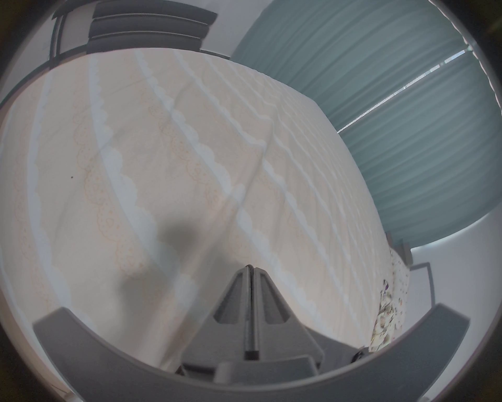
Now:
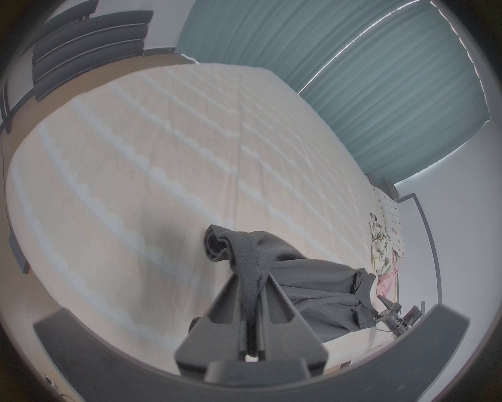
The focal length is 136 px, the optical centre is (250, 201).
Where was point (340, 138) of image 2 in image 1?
[368, 188]
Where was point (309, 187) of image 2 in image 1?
[336, 243]
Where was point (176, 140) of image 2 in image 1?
[168, 122]
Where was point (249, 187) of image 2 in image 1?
[254, 227]
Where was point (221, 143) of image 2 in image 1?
[233, 147]
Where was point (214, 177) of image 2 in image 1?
[198, 193]
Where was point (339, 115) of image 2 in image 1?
[372, 164]
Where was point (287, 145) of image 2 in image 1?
[321, 181]
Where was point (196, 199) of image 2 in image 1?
[149, 222]
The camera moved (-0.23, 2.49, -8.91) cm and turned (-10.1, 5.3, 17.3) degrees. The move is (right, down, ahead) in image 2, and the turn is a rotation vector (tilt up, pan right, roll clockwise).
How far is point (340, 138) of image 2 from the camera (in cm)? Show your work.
Same point in image 1: (368, 188)
Lens distortion: too large to triangulate
Estimated depth ≈ 129.9 cm
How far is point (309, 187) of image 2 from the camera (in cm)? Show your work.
Same point in image 1: (336, 243)
Lens distortion: too large to triangulate
Estimated depth ≈ 33.2 cm
